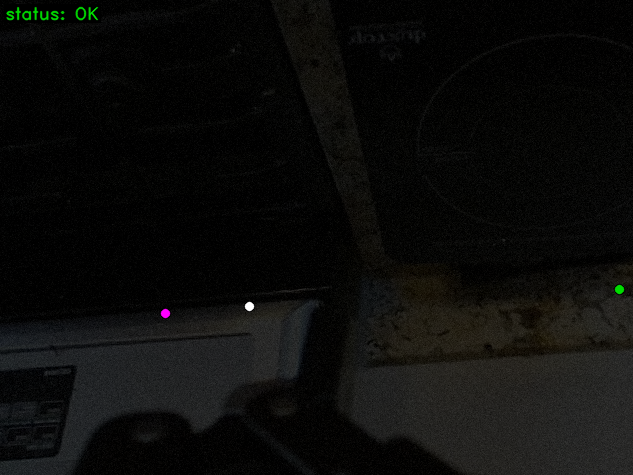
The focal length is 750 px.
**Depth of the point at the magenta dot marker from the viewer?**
I'd say 70.3cm.

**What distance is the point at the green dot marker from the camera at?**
It's about 72.6cm away.

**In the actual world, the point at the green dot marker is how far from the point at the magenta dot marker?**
Roughly 44.2cm.

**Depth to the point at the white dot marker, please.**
Estimated at 68.0cm.

